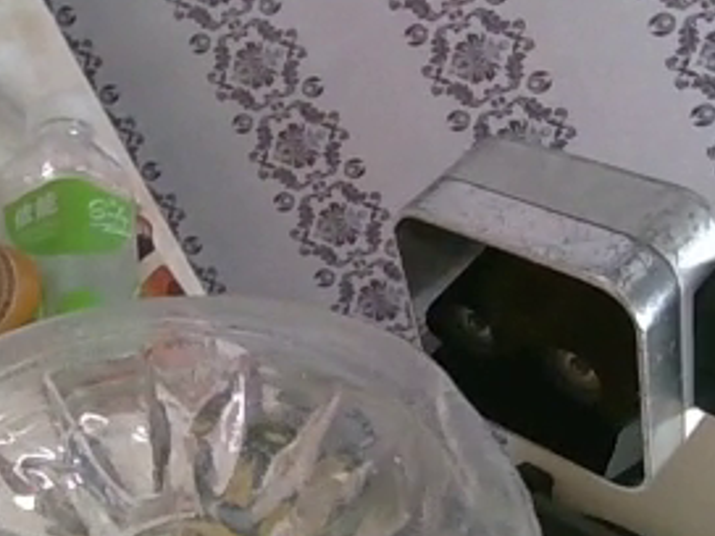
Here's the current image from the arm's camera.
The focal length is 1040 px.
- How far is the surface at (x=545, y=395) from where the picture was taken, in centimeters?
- 14.8 cm from the camera.
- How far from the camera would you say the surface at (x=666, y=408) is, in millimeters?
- It's about 142 mm away.
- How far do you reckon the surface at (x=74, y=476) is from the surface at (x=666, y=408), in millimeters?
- Straight line: 82 mm.
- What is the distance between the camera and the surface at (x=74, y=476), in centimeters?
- Depth: 9.5 cm.
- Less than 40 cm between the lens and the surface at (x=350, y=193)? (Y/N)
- N.
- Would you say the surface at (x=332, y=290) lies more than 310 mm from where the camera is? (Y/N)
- Y.
